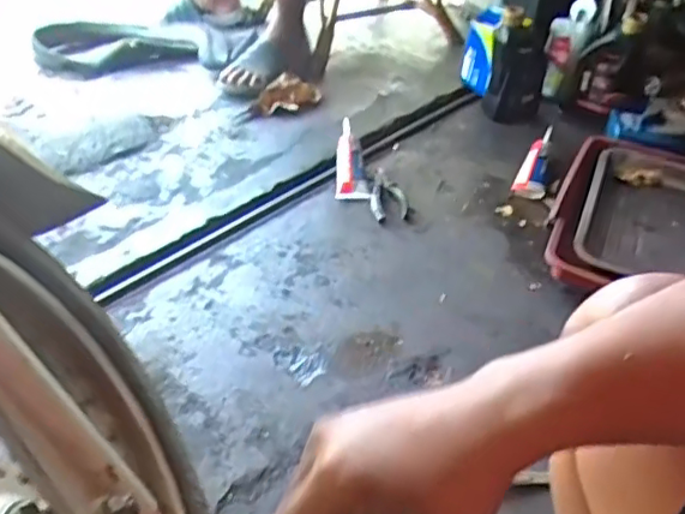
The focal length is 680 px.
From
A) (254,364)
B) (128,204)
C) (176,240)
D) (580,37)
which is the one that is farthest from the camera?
(580,37)

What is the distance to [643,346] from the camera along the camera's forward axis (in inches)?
12.91

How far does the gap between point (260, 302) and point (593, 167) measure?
667 millimetres

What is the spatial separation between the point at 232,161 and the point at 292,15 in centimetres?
41.8

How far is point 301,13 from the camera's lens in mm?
1563

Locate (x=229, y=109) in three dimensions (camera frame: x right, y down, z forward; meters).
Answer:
(-0.244, -0.318, 1.483)

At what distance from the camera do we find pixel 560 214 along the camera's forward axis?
3.871 ft

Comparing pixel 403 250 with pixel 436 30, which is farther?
pixel 436 30

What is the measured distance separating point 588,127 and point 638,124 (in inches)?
7.86

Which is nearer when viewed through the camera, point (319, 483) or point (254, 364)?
point (319, 483)

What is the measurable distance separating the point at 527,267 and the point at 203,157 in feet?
2.164

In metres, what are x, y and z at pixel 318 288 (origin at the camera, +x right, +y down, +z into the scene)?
(-0.037, 0.049, 1.058)

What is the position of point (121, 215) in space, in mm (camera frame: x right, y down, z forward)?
(-391, -73, 1211)

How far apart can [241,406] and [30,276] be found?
407mm

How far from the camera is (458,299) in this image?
3.400 feet

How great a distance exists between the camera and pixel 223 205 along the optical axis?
1.240 m

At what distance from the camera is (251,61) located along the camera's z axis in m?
1.548

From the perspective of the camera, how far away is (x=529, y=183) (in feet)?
4.180

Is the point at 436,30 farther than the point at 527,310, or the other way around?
the point at 436,30

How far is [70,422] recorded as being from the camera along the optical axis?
14.80 inches

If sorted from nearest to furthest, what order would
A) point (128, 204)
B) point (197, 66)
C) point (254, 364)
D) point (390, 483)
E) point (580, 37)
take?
point (390, 483) → point (254, 364) → point (128, 204) → point (580, 37) → point (197, 66)

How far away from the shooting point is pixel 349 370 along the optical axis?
93.9 cm

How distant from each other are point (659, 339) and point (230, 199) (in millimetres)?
995
